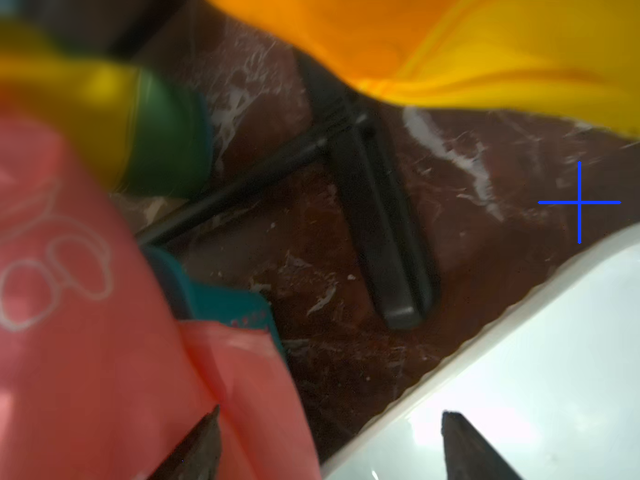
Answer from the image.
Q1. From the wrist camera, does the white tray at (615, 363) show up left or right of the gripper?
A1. right

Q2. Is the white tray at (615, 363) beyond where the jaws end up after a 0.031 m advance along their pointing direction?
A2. yes

